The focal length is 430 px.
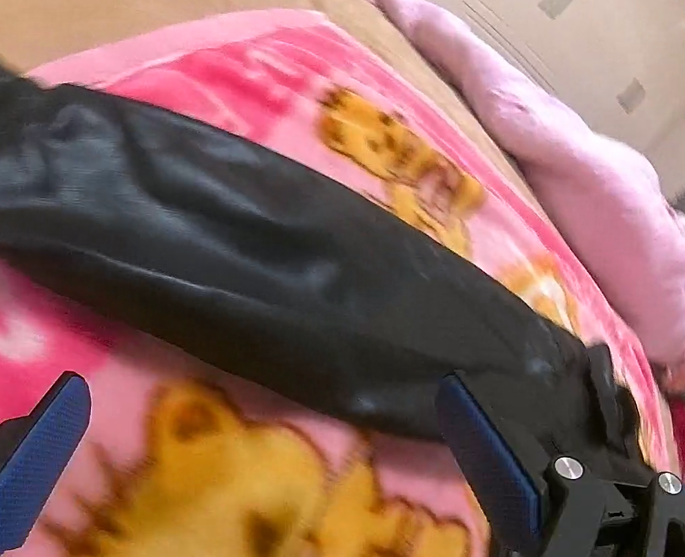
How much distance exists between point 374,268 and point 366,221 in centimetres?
3.6

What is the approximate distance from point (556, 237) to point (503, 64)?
55.9cm

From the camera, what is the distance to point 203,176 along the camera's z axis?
0.177 meters

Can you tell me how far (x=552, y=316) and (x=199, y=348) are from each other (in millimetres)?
469

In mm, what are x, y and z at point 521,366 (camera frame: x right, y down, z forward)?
(141, 67, 306)

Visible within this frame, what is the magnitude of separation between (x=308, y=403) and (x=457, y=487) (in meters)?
0.123

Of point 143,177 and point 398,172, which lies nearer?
point 143,177

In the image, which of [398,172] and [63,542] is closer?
[63,542]

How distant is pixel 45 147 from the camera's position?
0.428 feet

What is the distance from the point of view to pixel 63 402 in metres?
0.086

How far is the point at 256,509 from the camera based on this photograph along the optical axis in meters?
0.129

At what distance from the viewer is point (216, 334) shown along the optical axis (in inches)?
5.92

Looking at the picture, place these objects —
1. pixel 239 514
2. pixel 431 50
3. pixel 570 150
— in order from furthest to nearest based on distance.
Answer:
pixel 431 50
pixel 570 150
pixel 239 514

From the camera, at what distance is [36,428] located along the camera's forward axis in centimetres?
7.0

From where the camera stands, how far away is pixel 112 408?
125 mm

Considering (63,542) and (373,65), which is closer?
(63,542)

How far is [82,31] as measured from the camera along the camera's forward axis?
0.228 m

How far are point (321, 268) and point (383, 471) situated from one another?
105 millimetres

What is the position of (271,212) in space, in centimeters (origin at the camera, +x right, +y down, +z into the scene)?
(-3.3, -3.1, 19.5)

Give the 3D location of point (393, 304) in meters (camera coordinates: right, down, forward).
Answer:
(0.028, 0.014, 0.232)

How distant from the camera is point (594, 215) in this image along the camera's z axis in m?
0.812

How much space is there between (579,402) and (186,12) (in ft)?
1.819

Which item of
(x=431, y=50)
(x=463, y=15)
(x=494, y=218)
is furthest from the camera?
(x=463, y=15)
